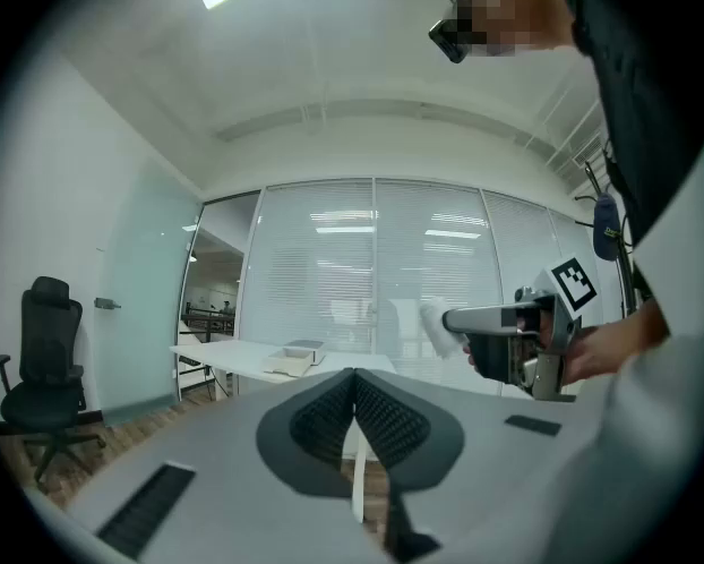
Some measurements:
1. Let me know how far beyond the white cylinder near (x=431, y=326) pixel (x=414, y=195) sits along the viewing direction.
116 centimetres
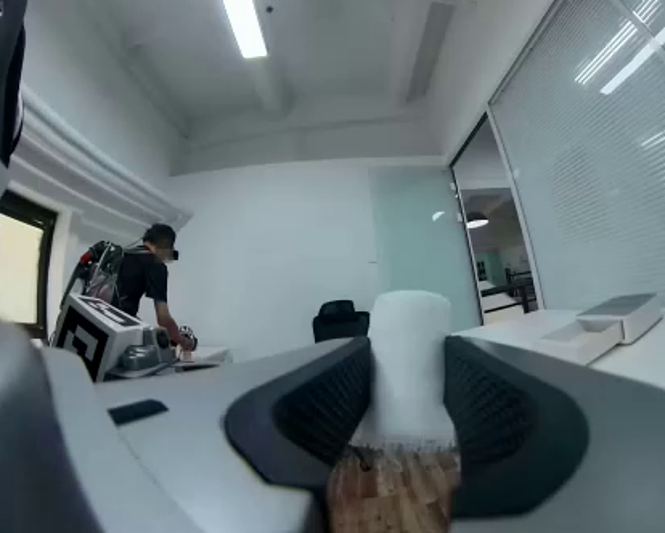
2. Let me know how far beyond pixel (x=593, y=301) pixel (x=452, y=172) sits along the viewing direction.
138 centimetres
